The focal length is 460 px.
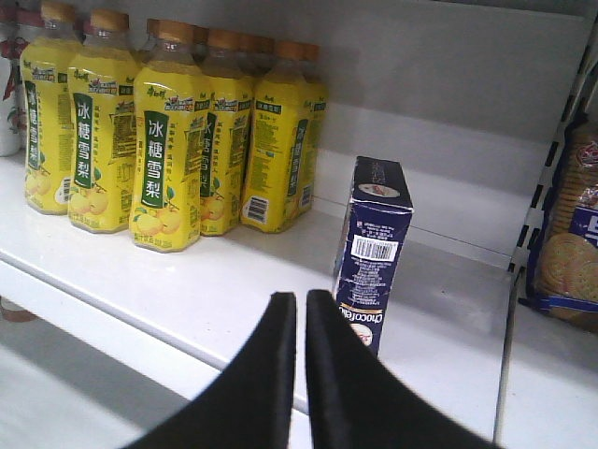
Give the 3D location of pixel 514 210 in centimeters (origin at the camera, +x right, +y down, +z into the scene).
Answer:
(24.7, -0.2, 53.1)

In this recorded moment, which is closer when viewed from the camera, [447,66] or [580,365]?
[580,365]

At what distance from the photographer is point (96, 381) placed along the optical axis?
699 millimetres

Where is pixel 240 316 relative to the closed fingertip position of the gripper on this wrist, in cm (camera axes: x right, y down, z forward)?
(-4.8, 5.6, 25.8)

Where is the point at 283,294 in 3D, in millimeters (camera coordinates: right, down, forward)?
(-4, 21, 115)

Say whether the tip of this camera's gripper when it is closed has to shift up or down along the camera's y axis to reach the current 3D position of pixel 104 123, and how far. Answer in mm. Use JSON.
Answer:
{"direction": "up", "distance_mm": 113}

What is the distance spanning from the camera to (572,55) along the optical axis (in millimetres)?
465

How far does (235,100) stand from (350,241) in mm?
220

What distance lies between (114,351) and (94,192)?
172mm

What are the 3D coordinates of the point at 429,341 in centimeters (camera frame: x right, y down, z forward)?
(10.9, 10.9, 38.6)

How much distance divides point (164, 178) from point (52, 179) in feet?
0.47

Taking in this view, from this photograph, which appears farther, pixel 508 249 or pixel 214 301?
pixel 508 249

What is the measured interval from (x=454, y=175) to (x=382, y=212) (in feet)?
0.91

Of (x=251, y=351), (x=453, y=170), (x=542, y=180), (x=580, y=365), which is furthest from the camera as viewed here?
(x=453, y=170)

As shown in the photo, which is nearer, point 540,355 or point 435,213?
point 540,355

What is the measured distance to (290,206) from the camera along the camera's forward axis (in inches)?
21.75

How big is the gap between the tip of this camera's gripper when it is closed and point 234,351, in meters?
0.23

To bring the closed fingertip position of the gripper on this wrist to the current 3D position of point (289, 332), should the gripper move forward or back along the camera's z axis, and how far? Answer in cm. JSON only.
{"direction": "back", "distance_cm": 2.6}

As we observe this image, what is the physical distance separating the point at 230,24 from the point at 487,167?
15.15 inches

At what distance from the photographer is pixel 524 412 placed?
12.41 inches

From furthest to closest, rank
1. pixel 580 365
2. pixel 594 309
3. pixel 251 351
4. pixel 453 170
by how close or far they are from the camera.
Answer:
pixel 453 170
pixel 594 309
pixel 580 365
pixel 251 351

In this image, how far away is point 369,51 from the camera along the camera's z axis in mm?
557

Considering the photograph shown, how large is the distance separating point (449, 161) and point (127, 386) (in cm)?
55.0

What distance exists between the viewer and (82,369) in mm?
720

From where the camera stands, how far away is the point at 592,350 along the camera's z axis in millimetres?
405

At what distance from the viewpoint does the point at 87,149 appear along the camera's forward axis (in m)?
0.45

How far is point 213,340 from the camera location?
34.4 centimetres
